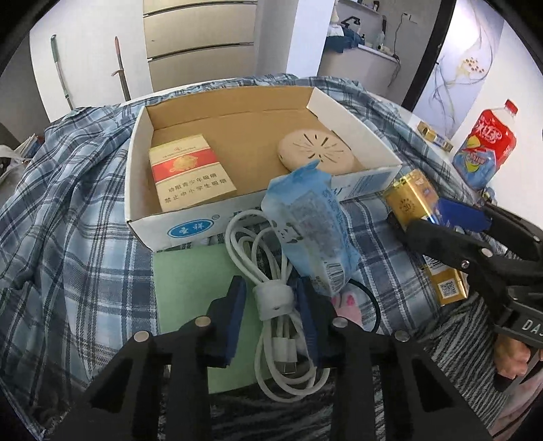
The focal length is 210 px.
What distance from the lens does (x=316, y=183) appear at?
0.106 m

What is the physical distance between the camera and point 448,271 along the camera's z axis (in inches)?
3.42

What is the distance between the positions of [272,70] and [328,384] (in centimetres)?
159.0

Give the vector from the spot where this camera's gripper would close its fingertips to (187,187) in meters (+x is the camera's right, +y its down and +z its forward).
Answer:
(-0.061, -0.065, 0.011)

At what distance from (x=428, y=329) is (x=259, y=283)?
0.153 m

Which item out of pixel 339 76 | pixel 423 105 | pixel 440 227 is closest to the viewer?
pixel 440 227

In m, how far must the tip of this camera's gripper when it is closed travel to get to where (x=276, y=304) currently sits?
0.023

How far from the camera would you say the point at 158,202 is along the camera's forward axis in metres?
0.160

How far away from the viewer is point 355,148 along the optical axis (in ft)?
0.751

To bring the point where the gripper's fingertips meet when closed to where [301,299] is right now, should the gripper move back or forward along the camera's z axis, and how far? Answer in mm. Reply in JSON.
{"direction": "back", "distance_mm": 29}

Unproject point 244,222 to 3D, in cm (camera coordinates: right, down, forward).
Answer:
(-1.9, -0.5, 14.9)

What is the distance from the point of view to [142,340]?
60mm

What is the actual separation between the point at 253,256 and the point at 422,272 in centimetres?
15.8

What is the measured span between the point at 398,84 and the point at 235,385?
214.3 centimetres

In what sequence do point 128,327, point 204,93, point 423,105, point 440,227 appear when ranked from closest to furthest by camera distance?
point 440,227 → point 128,327 → point 204,93 → point 423,105

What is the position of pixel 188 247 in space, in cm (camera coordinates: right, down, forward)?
(-5.9, 1.3, 14.1)

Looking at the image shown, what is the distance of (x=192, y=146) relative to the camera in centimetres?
17.0

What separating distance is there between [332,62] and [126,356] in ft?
5.246

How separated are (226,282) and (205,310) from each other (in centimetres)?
2.2

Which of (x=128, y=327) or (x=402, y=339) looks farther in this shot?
(x=128, y=327)

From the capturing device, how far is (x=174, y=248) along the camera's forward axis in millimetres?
138

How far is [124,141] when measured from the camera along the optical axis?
20.8 centimetres

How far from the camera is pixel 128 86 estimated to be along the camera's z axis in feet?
2.521

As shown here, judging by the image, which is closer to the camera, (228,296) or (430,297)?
(228,296)

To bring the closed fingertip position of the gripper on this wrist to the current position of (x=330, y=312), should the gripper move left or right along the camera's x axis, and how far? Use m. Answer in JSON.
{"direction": "right", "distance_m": 0.026}

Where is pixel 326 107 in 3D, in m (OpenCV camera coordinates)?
(0.077, -0.169, 0.248)

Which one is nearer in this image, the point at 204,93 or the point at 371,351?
the point at 371,351
